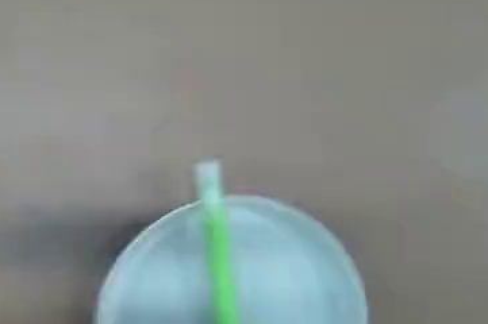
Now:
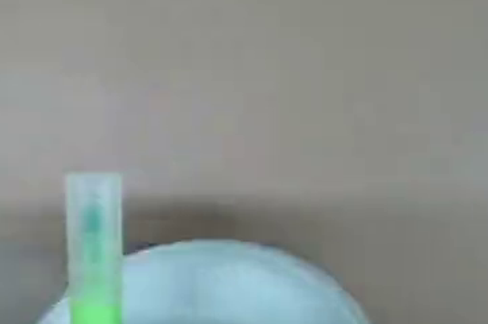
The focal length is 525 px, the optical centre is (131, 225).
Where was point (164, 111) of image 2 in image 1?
[199, 106]
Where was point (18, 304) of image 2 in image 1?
[94, 249]
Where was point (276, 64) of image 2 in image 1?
[278, 71]
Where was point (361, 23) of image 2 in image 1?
[338, 41]
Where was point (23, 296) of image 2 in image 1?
[98, 243]
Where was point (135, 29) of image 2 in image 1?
[177, 46]
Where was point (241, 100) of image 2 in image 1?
[254, 97]
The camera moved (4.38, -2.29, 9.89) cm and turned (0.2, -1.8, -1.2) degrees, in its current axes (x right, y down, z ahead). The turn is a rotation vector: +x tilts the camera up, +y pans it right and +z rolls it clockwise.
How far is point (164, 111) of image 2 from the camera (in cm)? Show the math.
Match in image 1: (199, 106)
Lens distortion: small
With the camera's turn undone = (199, 106) rotated by (-0.2, 1.8, 1.2) degrees = (218, 109)
Disparity in x = 218 - 164 = 54 px
Pixels from centre = 218 - 131 = 87 px
Depth = (focal length * move right - pixels from centre * move ahead) / disparity = (525 * 4.38 - 87 * 9.89) / 54 = (2299.5 - 860.43) / 54 = 1439.07 / 54 = 26.6 cm
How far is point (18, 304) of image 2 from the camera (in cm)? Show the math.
Match in image 1: (94, 249)
Lens distortion: small
With the camera's turn undone = (94, 249) rotated by (-0.2, 1.8, 1.2) degrees = (110, 250)
Disparity in x = 110 - 18 = 92 px
Pixels from centre = 110 - 131 = -21 px
Depth = (focal length * move right - pixels from centre * move ahead) / disparity = (525 * 4.38 - (-21) * 9.89) / 92 = (2299.5 - (-207.69)) / 92 = 2507.19 / 92 = 27.3 cm
